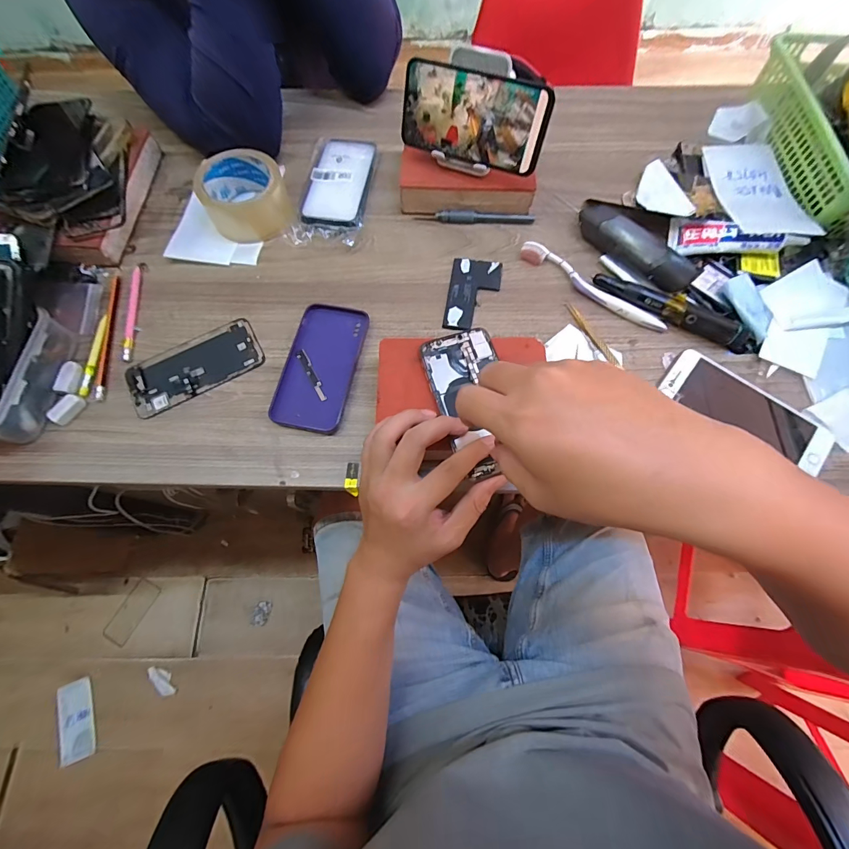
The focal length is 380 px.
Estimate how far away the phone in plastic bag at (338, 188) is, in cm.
48.9
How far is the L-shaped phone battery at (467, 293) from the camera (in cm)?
43.6
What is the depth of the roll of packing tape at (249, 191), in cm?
46.0
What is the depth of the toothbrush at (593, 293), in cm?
42.8
